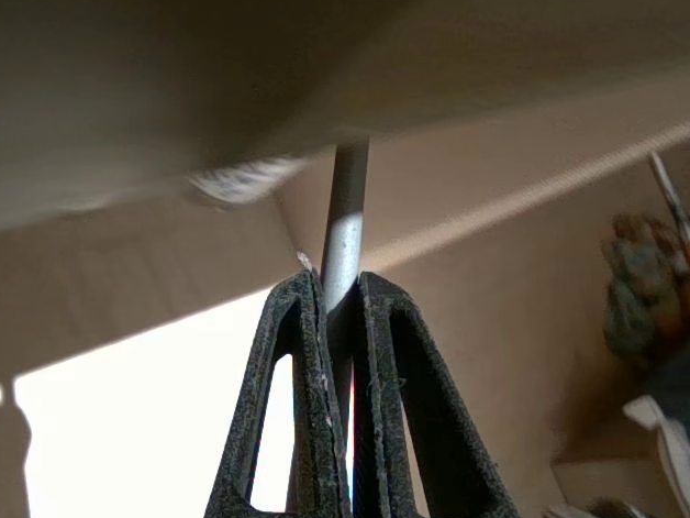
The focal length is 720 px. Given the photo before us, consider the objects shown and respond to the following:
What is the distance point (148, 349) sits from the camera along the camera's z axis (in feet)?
1.056

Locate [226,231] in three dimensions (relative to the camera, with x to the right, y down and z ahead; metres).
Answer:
(-0.061, -0.014, 0.363)

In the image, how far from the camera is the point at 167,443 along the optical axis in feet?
1.042

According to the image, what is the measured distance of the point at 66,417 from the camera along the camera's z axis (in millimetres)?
292

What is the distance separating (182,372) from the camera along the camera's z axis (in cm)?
33.1

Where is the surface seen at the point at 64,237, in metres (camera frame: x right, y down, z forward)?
(-0.127, -0.010, 0.313)

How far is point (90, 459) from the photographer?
29.5 cm

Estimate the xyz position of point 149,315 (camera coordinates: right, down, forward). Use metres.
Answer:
(-0.091, 0.026, 0.326)

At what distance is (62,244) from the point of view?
0.311 metres

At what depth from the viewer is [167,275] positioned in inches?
13.23

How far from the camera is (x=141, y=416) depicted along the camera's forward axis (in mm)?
313

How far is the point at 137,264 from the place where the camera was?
1.082 ft
